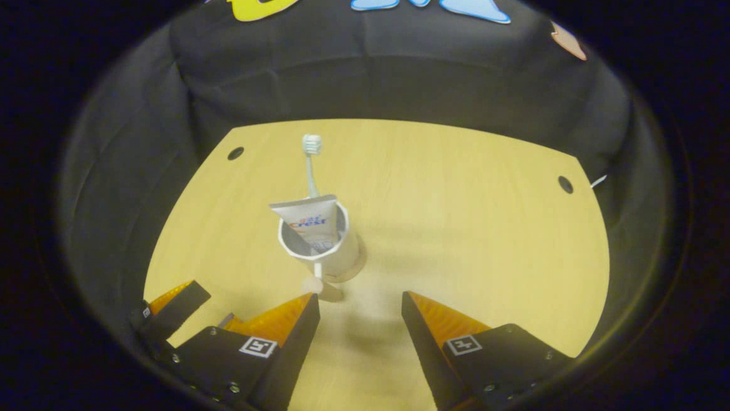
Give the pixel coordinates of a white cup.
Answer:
(330,253)

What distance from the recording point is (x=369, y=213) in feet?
1.045

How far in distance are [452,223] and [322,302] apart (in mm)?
234

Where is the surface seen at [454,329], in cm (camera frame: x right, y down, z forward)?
(4.9, 7.6, 8.1)

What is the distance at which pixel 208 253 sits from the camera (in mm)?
297

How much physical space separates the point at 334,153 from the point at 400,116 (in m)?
0.227

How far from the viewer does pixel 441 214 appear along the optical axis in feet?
0.999

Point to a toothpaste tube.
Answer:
(310, 220)

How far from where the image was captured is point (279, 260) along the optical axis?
0.283 metres

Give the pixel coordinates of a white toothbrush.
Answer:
(310,165)

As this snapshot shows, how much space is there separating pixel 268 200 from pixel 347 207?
0.157 metres

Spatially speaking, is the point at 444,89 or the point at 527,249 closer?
the point at 527,249

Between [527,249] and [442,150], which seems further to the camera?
[442,150]

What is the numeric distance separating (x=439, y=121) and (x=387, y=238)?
0.385m

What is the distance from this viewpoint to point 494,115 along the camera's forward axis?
1.267 ft

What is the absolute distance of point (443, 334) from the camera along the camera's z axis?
0.079 m

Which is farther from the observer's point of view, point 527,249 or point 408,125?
point 408,125

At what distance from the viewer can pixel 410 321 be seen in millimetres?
120

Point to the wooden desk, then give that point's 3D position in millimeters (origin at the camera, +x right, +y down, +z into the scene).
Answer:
(462, 228), at (152, 40, 286)

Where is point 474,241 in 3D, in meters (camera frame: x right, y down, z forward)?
(0.167, 0.062, 0.270)

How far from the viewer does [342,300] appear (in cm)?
24.3
